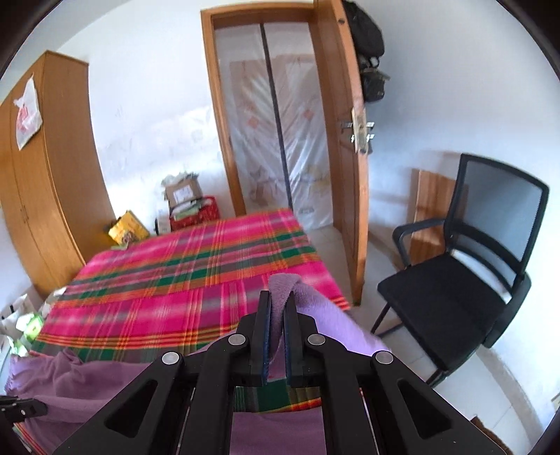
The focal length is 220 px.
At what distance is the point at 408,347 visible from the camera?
80.0cm

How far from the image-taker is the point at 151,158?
1211 millimetres

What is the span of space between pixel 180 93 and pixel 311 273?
1.411 metres

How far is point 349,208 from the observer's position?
1.226 m

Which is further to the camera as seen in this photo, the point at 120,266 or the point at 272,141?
the point at 272,141

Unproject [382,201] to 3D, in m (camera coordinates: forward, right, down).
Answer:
(1.383, 0.722, -0.270)

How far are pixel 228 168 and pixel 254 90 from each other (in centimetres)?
69.0

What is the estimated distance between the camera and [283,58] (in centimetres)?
127.2

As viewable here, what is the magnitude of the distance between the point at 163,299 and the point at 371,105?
4.933 ft

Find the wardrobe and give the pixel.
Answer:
(53, 168)

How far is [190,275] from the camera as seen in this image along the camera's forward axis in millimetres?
424

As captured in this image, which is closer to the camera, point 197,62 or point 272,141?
point 197,62

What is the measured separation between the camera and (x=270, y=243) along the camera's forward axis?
0.494m

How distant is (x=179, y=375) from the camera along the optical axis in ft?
0.197

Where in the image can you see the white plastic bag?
(27,117)

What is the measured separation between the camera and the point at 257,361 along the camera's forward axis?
0.070m

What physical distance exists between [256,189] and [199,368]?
5.733 ft

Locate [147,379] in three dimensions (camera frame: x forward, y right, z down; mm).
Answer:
(53, -46, 48)

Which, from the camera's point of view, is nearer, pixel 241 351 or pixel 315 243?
pixel 241 351
